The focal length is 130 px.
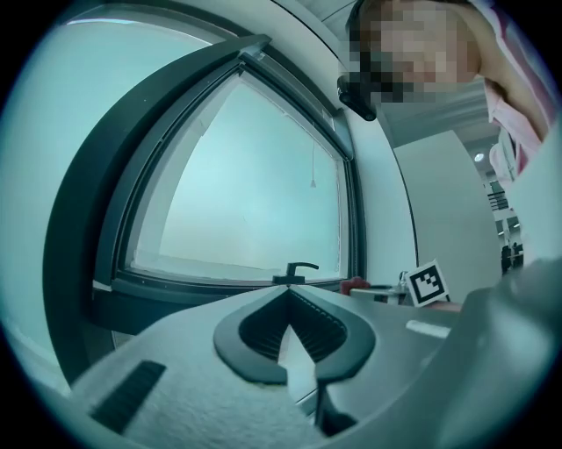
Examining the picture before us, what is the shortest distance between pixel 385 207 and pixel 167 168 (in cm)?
91.9

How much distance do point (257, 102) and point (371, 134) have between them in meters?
0.836

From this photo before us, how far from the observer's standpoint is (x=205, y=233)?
27.5 cm

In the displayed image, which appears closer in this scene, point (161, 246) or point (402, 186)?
point (161, 246)

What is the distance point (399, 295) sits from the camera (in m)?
0.181

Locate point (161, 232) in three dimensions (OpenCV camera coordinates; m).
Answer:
(-0.251, 0.021, 0.213)

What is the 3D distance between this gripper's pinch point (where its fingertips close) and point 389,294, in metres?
0.226

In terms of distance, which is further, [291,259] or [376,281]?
[376,281]

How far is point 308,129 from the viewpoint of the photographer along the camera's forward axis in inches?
23.90

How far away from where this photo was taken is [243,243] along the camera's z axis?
13.09 inches

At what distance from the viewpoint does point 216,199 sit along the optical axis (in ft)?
0.991

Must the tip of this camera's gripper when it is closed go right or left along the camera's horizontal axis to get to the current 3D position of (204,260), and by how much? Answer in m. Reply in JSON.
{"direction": "left", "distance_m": 0.187}

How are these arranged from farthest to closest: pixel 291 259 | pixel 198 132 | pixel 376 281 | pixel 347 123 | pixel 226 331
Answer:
pixel 347 123
pixel 376 281
pixel 291 259
pixel 198 132
pixel 226 331

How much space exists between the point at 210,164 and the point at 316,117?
56.9 cm

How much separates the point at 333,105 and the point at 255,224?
141.8 centimetres

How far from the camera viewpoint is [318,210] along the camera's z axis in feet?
1.903

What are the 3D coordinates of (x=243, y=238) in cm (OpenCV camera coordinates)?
(-10.5, 4.2, 33.4)

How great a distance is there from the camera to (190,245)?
0.251 meters

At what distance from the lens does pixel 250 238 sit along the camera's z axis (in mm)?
348

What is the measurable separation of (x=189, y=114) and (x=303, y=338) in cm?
43.7

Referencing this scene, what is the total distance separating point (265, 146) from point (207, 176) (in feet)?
0.797

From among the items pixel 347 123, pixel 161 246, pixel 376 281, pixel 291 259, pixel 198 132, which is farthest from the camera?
pixel 347 123

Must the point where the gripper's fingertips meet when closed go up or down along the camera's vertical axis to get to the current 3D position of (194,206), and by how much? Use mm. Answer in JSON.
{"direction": "up", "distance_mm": 90}

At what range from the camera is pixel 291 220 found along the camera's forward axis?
1.503 feet

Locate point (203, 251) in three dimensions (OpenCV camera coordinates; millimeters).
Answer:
(-181, 64, 266)

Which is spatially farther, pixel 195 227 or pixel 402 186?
pixel 402 186

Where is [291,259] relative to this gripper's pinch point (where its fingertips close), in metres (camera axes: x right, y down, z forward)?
(0.014, 0.068, 0.321)
